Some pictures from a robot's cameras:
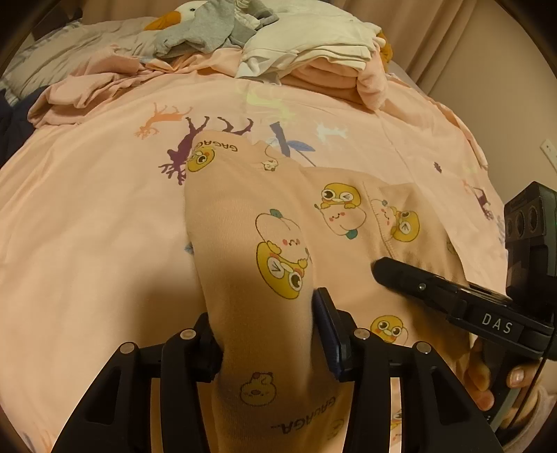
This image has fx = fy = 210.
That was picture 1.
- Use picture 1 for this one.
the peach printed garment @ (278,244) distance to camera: 4.1 inches
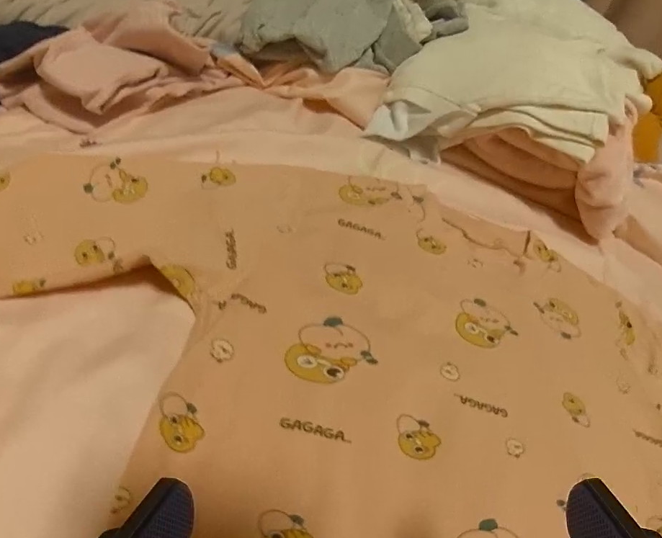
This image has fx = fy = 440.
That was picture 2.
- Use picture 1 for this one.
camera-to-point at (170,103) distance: 8.6 inches
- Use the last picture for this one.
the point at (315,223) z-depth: 12.6 inches
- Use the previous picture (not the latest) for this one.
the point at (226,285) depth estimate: 3.4 inches
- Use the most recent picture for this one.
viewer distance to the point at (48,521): 5.4 inches
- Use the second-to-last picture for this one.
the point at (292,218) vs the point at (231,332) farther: the point at (292,218)
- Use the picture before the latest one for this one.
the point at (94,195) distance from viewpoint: 5.2 inches
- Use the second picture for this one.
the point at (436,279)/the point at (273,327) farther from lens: the point at (436,279)
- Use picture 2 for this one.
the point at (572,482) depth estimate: 8.2 inches
